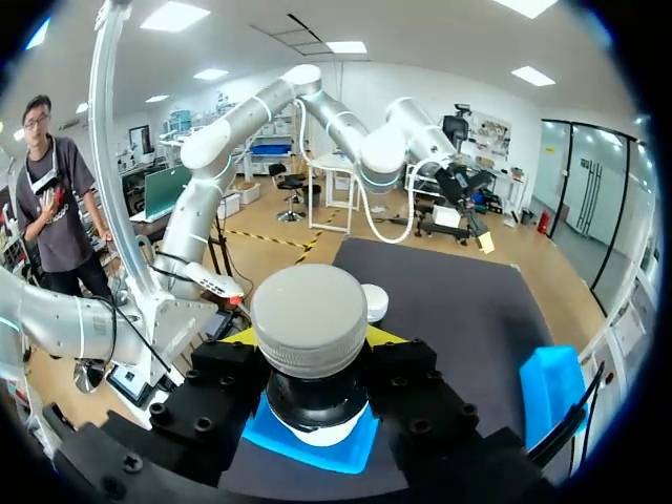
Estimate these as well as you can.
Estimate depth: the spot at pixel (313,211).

285.8 cm

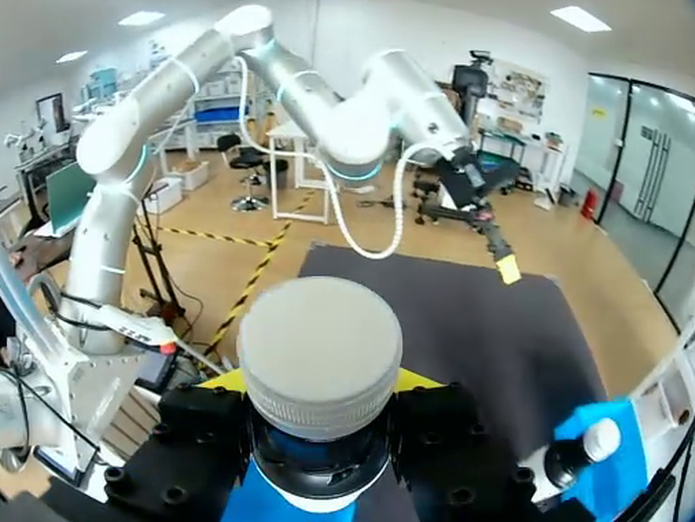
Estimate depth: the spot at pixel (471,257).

217.8 cm

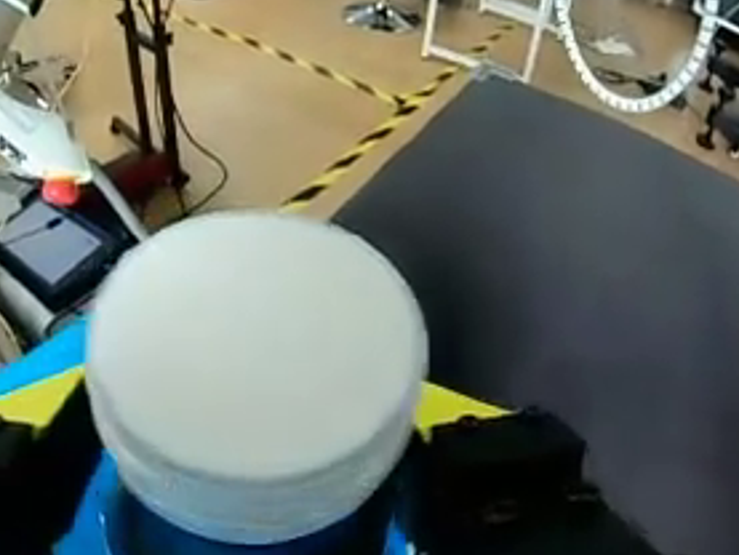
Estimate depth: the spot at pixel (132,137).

148.5 cm

